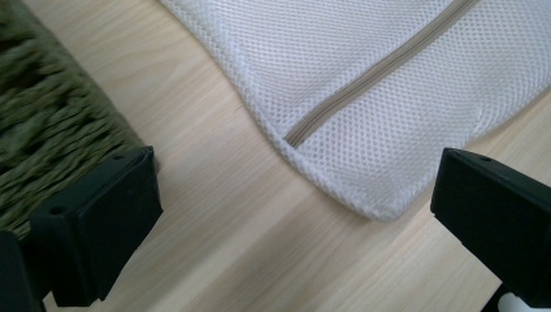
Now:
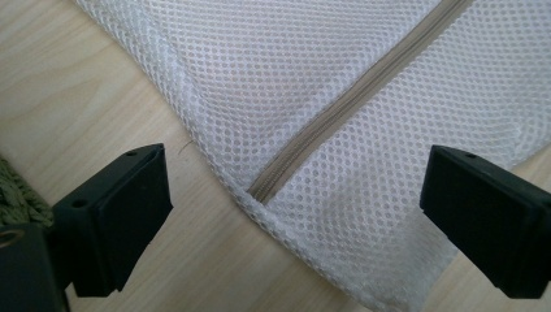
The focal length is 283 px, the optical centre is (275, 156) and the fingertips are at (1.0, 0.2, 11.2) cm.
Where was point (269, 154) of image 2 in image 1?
[300, 114]
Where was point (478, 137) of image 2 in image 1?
[450, 114]
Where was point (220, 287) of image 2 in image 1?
[259, 205]
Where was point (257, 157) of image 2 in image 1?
[292, 115]
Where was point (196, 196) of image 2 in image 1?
[245, 142]
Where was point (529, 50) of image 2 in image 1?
[497, 55]
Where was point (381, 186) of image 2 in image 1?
[379, 144]
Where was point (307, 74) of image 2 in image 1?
[329, 65]
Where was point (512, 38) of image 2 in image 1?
[485, 47]
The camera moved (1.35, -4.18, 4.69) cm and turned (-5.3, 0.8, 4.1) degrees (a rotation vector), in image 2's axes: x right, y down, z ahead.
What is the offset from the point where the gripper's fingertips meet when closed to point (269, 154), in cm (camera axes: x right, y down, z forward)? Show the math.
In image 1: (300, 114)
Lens distortion: small
Without the rotation = (300, 114) rotated by (5.3, -0.8, -4.1) degrees = (292, 85)
Disparity in y = 85 - 154 = -69 px
Pixels from centre = 85 - 156 = -71 px
Depth = (focal length * move down - pixels from centre * move ahead) / disparity = (283 * (-4.18) - (-71) * 4.69) / (-69) = (-1182.94 - (-332.99)) / (-69) = -849.95 / (-69) = 12.3 cm
Right of the camera = (x - centre x) * depth / focal length = (269 - 275) * 12.3 / 283 = -0.3 cm
Down from the camera = (y - centre y) * depth / focal length = (154 - 156) * 12.3 / 283 = -0.1 cm
Offset = (right, down, depth) - fingertips = (-0.3, -0.1, 12.3) - (1.0, 0.2, 11.2) = (-1.3, -0.3, 1.1) cm
Between the fingers? maybe
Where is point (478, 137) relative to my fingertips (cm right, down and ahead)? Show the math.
In image 1: (450, 114)
Lens distortion: small
Without the rotation = (450, 114) rotated by (5.3, -0.8, -4.1) degrees = (444, 75)
Disparity in y = 75 - 137 = -62 px
Pixels from centre = 75 - 156 = -81 px
Depth = (focal length * move down - pixels from centre * move ahead) / disparity = (283 * (-4.18) - (-81) * 4.69) / (-62) = (-1182.94 - (-379.89)) / (-62) = -803.05 / (-62) = 13.0 cm
Right of the camera ≈ 9.5 cm
Down from the camera ≈ -0.9 cm
Offset = (right, down, depth) - fingertips = (9.5, -0.9, 13.0) - (1.0, 0.2, 11.2) = (8.5, -1.1, 1.8) cm
Between the fingers? no
